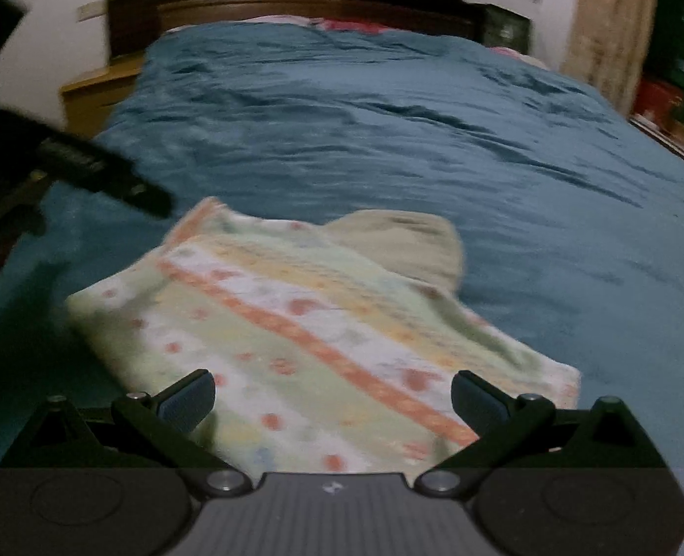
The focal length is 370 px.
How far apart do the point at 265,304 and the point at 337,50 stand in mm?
1393

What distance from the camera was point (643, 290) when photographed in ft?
0.905

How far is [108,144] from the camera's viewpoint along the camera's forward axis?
1.581 ft

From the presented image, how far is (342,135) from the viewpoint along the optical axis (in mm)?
528

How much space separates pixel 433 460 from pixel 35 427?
157 mm

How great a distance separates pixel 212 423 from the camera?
15.7 centimetres

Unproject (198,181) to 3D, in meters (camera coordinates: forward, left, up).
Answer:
(0.390, 0.165, 0.111)

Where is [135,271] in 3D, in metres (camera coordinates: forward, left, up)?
(0.230, 0.146, 0.006)

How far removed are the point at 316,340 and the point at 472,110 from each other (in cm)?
71.9

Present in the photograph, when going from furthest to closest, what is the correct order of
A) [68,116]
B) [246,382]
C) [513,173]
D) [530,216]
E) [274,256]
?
[68,116] > [513,173] > [530,216] > [274,256] > [246,382]

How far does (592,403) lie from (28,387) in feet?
1.224

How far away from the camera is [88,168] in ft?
0.426

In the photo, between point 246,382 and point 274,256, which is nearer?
point 246,382

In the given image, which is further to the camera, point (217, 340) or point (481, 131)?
point (481, 131)

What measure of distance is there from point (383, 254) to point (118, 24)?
2.014m

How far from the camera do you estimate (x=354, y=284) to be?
222 millimetres

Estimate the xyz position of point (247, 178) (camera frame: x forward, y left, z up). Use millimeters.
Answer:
(401, 108, 115)

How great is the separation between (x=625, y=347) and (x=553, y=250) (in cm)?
11.9

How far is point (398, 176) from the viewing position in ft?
1.401

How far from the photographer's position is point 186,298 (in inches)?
8.49

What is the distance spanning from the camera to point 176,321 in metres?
0.201

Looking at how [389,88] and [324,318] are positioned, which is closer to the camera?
[324,318]

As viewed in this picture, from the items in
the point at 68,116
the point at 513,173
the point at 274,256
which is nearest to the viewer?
the point at 274,256
